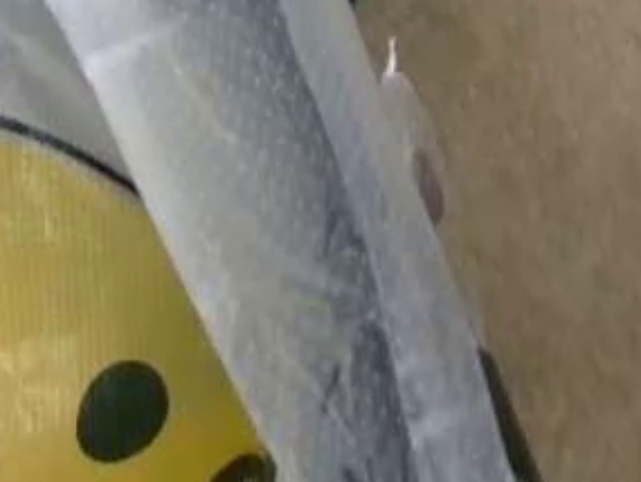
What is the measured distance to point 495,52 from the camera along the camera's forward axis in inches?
19.67

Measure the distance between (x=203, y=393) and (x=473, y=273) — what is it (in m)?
0.36

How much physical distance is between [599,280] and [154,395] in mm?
360

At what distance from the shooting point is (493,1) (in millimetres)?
510

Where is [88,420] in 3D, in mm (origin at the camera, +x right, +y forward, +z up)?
(-41, 125, -23)

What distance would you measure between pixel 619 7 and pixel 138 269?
16.55 inches

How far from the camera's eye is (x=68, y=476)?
0.412 ft

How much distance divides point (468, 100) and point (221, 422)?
0.40 meters

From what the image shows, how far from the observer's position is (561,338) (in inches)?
17.01

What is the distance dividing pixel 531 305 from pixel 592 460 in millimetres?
78

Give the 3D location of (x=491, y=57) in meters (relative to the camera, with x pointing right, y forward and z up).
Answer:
(0.113, 0.501, 0.090)

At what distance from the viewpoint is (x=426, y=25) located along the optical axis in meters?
0.53

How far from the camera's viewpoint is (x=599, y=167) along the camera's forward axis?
450 mm

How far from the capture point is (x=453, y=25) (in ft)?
1.70

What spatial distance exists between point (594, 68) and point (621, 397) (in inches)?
6.11

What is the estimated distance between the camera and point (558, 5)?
0.49 m

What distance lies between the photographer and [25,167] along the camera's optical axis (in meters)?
0.12

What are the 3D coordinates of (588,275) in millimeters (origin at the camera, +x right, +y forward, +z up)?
(157, 437, -16)
